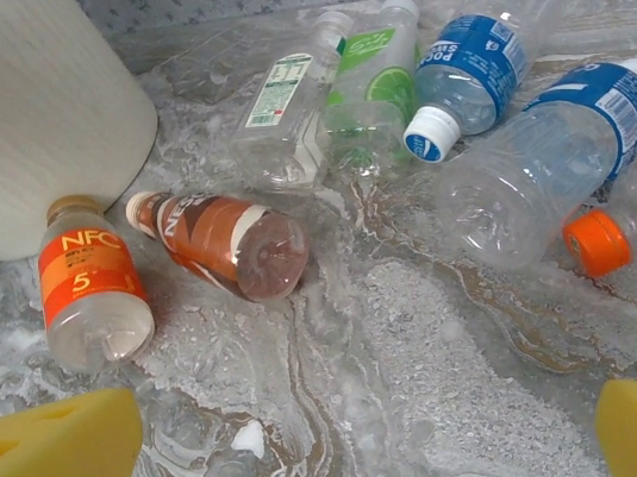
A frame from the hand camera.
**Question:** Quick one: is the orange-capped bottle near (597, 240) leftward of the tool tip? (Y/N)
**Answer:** N

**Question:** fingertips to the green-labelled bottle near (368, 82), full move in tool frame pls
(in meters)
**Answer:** Move 0.003 m to the right, 0.031 m up and 0.243 m forward.

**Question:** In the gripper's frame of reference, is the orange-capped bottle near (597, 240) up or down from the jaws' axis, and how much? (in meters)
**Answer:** The gripper's vertical error to the orange-capped bottle near (597, 240), expressed in its own frame, is 0.024 m down.

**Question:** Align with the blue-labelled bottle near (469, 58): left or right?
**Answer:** Going by the photo, right.

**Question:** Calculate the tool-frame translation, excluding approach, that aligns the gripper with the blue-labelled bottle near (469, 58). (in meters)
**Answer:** To line the gripper up with the blue-labelled bottle near (469, 58) in its own frame, it should move 0.063 m to the right and 0.047 m up.

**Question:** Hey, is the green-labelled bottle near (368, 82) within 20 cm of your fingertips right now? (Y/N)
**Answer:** N

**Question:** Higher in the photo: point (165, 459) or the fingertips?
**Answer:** The fingertips are higher in the photo.

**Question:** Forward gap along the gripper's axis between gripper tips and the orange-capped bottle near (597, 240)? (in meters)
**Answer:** Approximately 0.123 m.

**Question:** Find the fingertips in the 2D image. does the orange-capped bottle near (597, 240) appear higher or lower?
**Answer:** In the 2D image, the orange-capped bottle near (597, 240) appears higher than the fingertips.

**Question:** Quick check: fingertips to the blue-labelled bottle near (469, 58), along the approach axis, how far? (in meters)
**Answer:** The blue-labelled bottle near (469, 58) is 0.225 m ahead.

